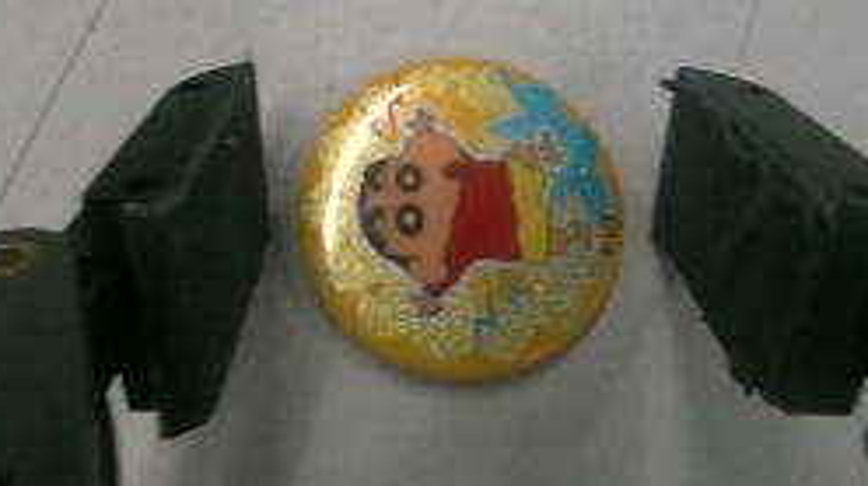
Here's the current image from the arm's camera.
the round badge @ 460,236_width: 43 mm.
